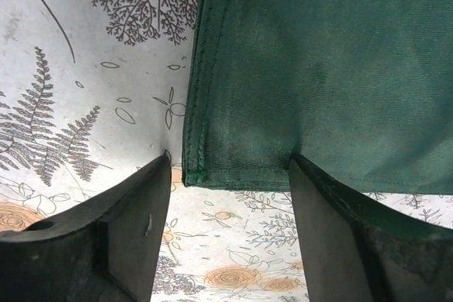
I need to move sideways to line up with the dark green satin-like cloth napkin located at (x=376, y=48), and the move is 0.05 m right.
